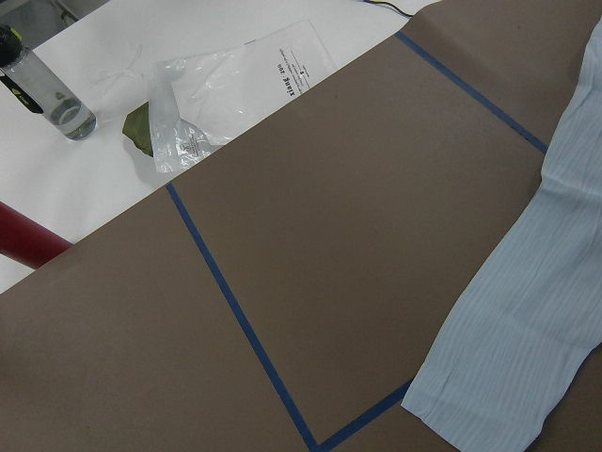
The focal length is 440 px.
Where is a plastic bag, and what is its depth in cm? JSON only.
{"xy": [208, 98], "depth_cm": 77.9}
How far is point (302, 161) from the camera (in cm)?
58.1
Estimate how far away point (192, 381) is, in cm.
48.5
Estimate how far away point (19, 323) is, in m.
0.572
